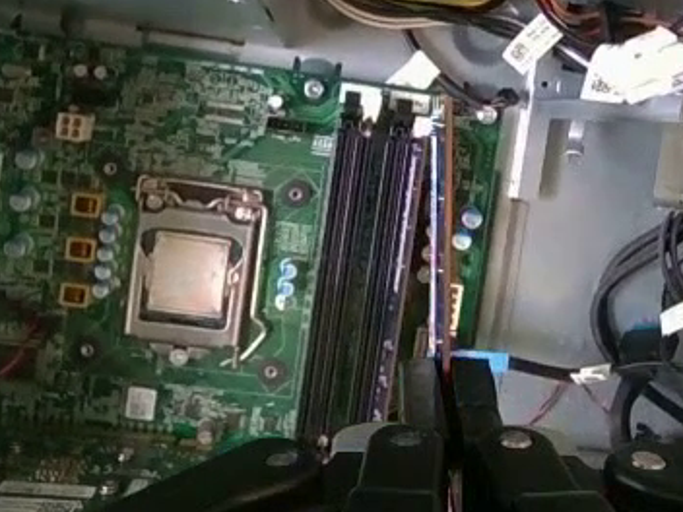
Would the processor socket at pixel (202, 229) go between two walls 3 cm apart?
no
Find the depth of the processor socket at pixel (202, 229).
approx. 31.1 cm
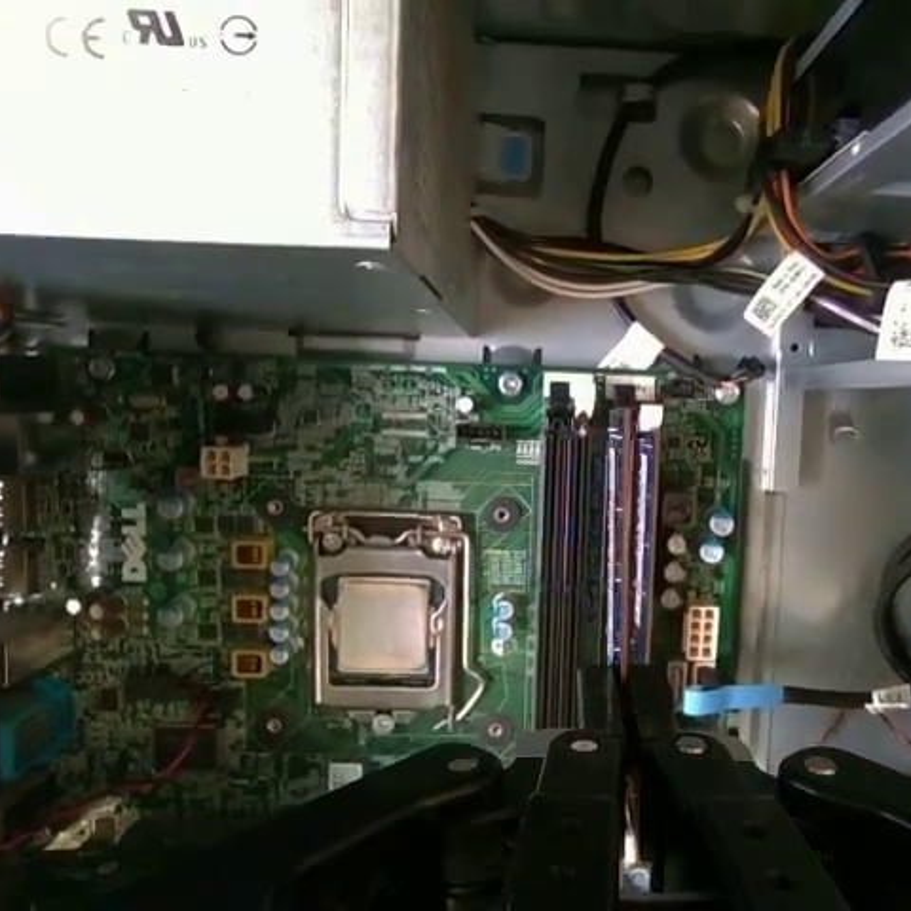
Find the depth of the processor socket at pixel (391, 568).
approx. 24.8 cm
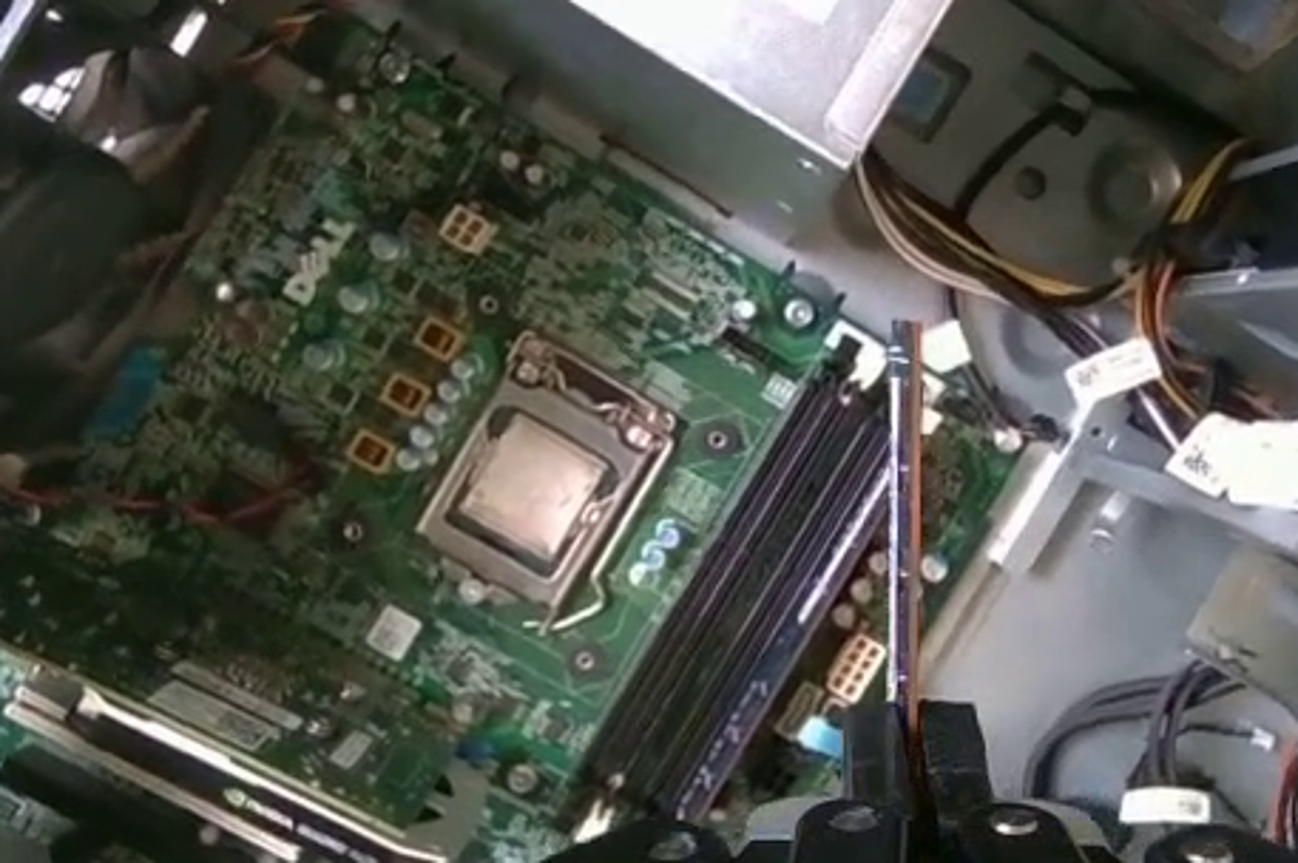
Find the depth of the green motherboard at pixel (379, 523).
approx. 32.0 cm
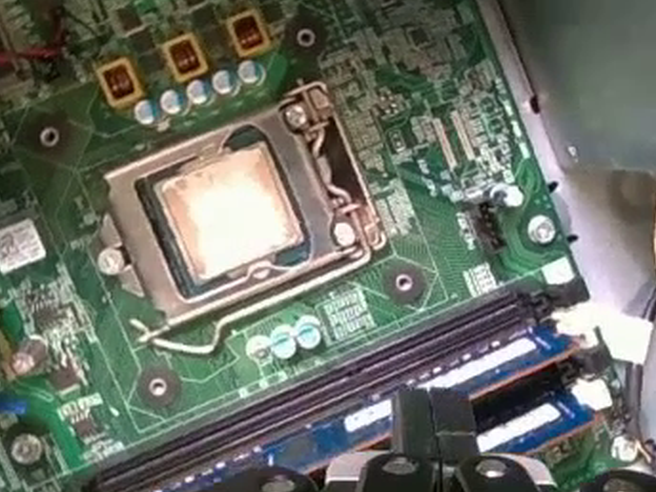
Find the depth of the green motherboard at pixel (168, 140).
approx. 20.8 cm
